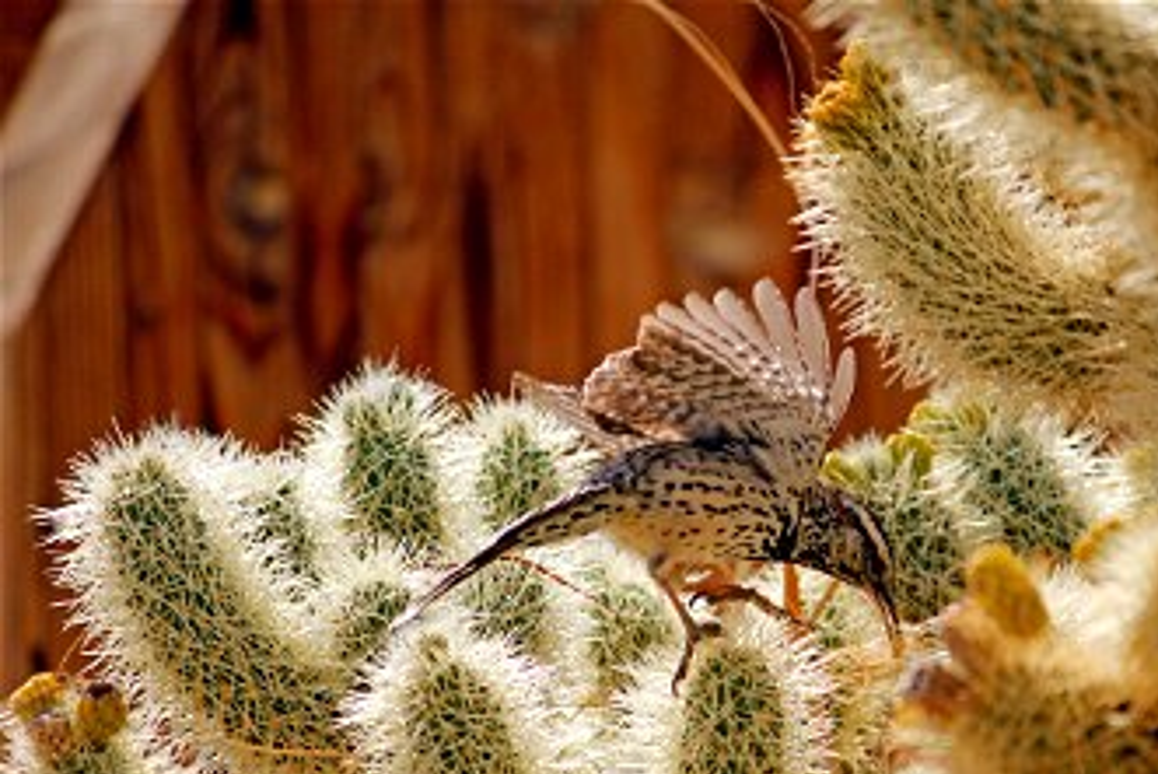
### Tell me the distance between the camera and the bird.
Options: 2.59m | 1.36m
1.36m

